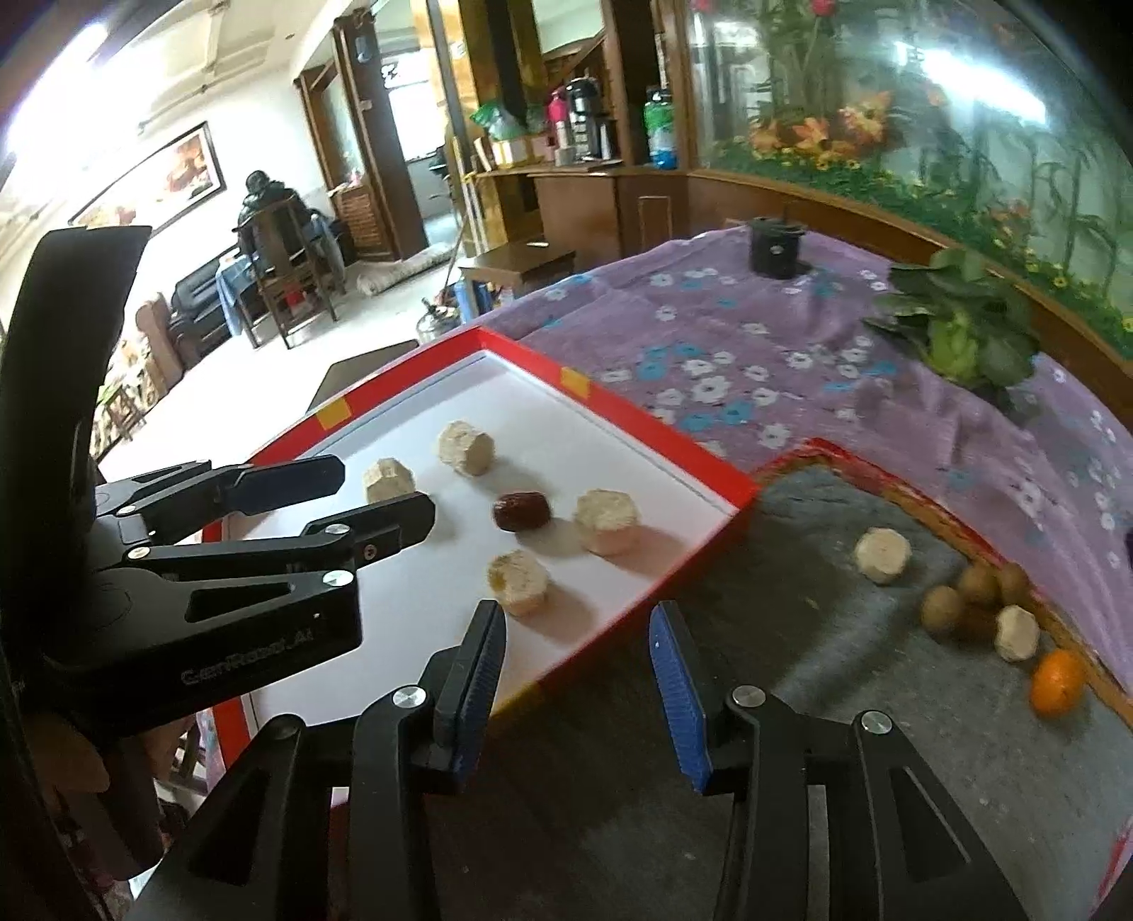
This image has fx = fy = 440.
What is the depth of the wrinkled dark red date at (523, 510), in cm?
20.8
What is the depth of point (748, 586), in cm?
18.1
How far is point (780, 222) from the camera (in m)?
0.365
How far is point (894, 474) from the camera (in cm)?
20.3
